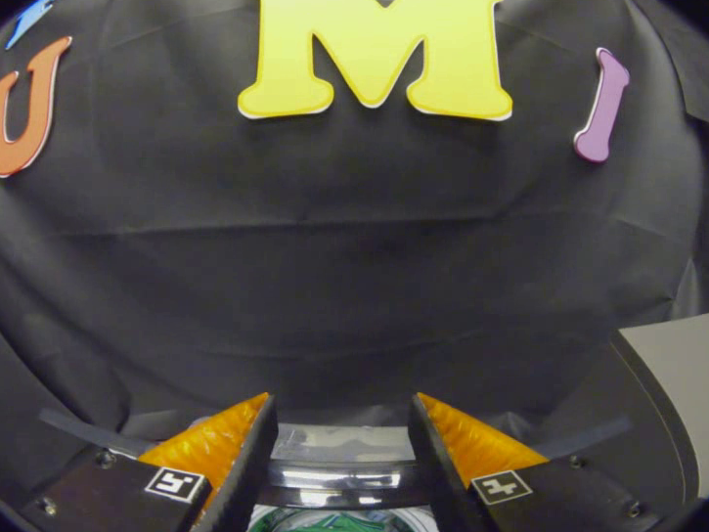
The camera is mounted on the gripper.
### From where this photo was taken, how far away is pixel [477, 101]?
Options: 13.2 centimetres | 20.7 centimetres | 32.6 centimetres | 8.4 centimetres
32.6 centimetres

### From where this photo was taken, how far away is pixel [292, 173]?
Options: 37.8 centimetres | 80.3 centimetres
37.8 centimetres

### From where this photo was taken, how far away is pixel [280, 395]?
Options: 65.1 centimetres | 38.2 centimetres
65.1 centimetres

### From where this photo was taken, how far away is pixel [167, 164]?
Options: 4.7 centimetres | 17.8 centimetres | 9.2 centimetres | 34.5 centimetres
34.5 centimetres

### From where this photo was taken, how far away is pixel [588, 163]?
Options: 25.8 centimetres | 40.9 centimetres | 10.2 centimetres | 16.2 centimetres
40.9 centimetres

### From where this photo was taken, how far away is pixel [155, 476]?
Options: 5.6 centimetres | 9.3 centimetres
5.6 centimetres

